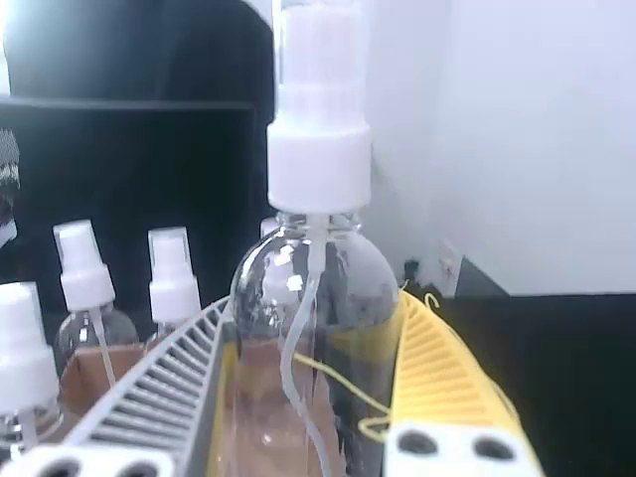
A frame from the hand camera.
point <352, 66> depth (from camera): 9.7 cm
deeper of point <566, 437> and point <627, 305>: Point <627, 305>
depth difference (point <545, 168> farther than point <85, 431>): 94.4 cm
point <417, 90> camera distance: 155.9 cm
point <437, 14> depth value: 147.7 cm
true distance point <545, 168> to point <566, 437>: 84.1 cm
